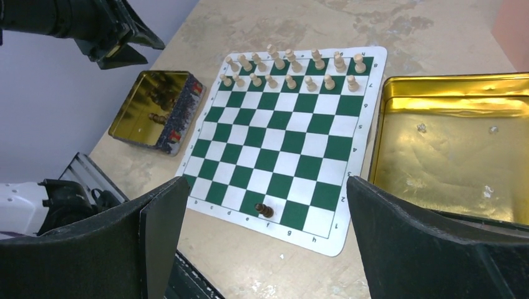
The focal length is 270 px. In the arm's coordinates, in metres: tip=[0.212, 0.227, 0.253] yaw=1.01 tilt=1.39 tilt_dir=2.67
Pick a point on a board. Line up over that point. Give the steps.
Board: at (274, 154)
Where the gripper would land: (351, 243)
Offset right in the picture ≈ -0.102 m
Offset up in the picture ≈ 0.147 m
Picture right, in the arm's axes = (cos(yaw), sin(yaw)) = (cos(1.01), sin(1.01)) = (0.532, 0.847)
Picture up, in the arm's axes = (-sin(yaw), cos(yaw)) = (-0.847, 0.532)
Move = offset right · picture right + offset up · picture up = -0.102 · (0.532, 0.847) + 0.147 · (-0.847, 0.532) = (-0.179, -0.008) m
Target = tip + move = (0.212, 0.227) + (-0.179, -0.008) = (0.033, 0.219) m
Length of the move = √((-0.179)² + (-0.008)²) = 0.179 m
Lined up before moving (within 0.02 m)? 0.179 ≥ 0.02, so no
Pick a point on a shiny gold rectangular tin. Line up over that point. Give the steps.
Shiny gold rectangular tin: at (450, 161)
Where the gripper would land: (351, 243)
Offset right in the picture ≈ 0.133 m
Offset up in the picture ≈ 0.087 m
Picture right, in the arm's axes = (cos(yaw), sin(yaw)) = (cos(1.01), sin(1.01)) = (0.532, 0.847)
Picture up, in the arm's axes = (-sin(yaw), cos(yaw)) = (-0.847, 0.532)
Move = offset right · picture right + offset up · picture up = 0.133 · (0.532, 0.847) + 0.087 · (-0.847, 0.532) = (-0.003, 0.159) m
Target = tip + move = (0.212, 0.227) + (-0.003, 0.159) = (0.209, 0.386) m
Length of the move = √((-0.003)² + 0.159²) = 0.159 m
Lined up before moving (within 0.02 m)? 0.159 ≥ 0.02, so no
